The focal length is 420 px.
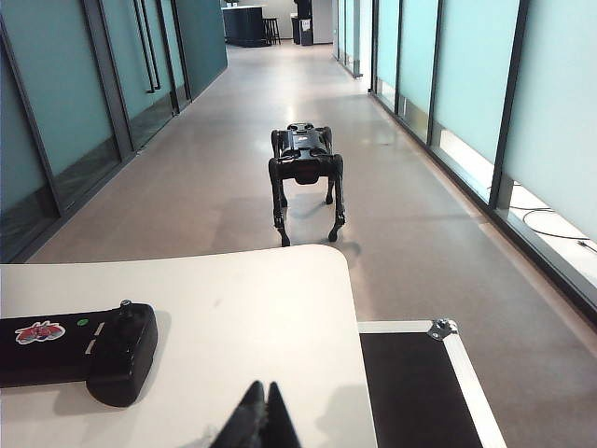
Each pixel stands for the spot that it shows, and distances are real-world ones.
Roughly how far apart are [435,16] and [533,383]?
2376mm

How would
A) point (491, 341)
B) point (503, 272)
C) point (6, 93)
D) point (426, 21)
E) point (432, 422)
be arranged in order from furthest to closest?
point (426, 21)
point (6, 93)
point (503, 272)
point (491, 341)
point (432, 422)

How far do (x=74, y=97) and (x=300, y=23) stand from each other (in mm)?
5471

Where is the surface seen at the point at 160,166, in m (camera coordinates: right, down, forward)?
(-1.032, -0.404, 3.069)

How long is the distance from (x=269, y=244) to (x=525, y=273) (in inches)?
43.12

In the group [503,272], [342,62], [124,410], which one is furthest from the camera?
[342,62]

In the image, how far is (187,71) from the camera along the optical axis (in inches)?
190.22

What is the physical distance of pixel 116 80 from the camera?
3054mm

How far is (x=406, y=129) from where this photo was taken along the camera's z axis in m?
3.565

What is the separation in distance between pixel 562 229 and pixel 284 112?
3.022 m

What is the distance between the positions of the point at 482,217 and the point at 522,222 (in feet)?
0.682

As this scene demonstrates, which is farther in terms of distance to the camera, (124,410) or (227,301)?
(227,301)

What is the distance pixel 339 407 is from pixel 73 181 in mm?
2526

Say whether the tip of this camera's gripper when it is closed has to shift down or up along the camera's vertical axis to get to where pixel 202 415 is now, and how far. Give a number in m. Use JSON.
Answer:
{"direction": "down", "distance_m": 0.125}

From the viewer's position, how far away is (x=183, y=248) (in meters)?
2.000

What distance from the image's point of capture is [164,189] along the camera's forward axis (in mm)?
2695

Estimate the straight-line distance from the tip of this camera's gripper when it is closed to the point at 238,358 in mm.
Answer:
337

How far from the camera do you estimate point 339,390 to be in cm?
37.5

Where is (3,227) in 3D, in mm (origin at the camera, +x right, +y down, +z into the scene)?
(-1314, 20, 1859)

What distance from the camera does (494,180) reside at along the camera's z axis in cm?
208.2

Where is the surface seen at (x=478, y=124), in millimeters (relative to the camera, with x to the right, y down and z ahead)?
(925, -518, 2252)

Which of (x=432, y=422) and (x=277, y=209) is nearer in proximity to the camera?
(x=432, y=422)

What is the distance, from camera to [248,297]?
500 mm

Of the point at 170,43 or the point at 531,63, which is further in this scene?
the point at 170,43

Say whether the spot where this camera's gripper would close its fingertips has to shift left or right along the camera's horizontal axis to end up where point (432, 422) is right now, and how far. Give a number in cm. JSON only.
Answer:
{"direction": "right", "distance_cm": 17.4}

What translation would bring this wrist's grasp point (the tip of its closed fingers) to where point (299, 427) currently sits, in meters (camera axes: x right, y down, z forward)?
(0.006, 0.128, 0.248)

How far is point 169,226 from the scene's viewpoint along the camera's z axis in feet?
7.281
